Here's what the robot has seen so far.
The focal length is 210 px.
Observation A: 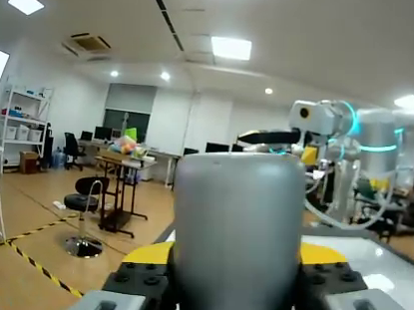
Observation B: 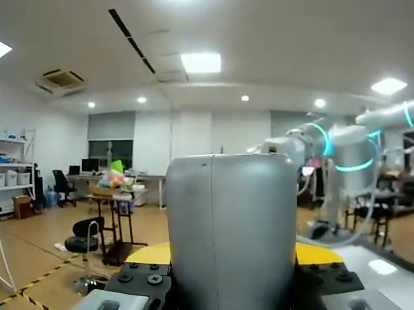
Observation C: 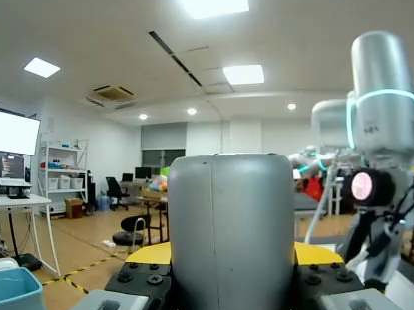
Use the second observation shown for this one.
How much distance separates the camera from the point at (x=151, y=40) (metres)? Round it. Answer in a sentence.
The depth is 2.4 m.
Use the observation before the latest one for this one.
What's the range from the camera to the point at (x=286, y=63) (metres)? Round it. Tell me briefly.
About 2.9 m.
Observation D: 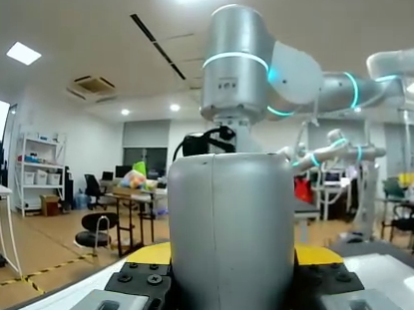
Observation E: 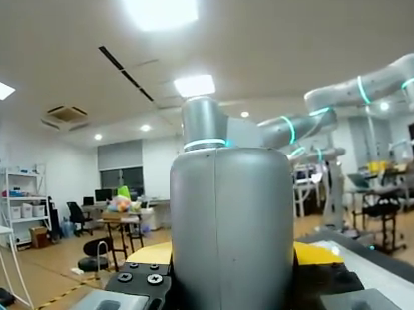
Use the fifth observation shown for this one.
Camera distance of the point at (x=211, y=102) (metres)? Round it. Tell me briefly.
0.5 m from the camera.
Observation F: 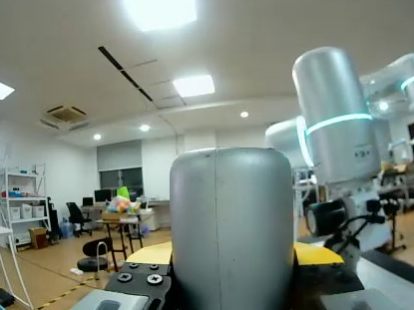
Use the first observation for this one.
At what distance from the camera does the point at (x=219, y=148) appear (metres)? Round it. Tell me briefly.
About 4.8 m.
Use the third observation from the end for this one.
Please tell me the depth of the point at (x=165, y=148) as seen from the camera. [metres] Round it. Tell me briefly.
Approximately 5.3 m.
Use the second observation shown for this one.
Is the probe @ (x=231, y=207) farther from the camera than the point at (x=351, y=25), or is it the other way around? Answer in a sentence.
The point at (x=351, y=25) is the farther one.
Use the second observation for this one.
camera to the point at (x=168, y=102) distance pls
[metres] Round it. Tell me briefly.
Around 4.7 m.
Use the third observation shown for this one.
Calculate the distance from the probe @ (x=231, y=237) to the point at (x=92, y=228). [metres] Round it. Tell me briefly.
Just about 3.9 m.
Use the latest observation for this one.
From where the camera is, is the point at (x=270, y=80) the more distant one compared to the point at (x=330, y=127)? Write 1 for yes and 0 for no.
1
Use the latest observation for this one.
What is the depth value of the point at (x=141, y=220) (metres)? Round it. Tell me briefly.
Around 2.1 m.
